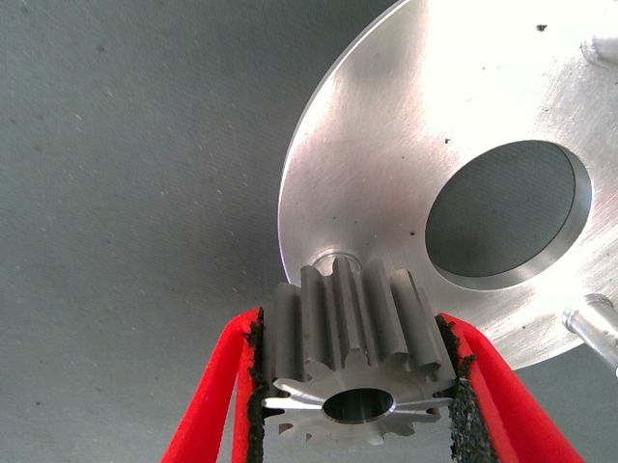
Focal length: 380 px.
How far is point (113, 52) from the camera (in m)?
0.089
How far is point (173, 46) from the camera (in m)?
0.089
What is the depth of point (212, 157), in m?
0.104
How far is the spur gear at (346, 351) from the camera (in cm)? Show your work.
True size: about 3.9 cm
Endpoints: (264, 351), (446, 351)
Size in pixels = 446 - 264 = 182 px
Distance from the camera = focal length * true size / size in pixels = 380 * 3.9 / 182 = 8.1 cm
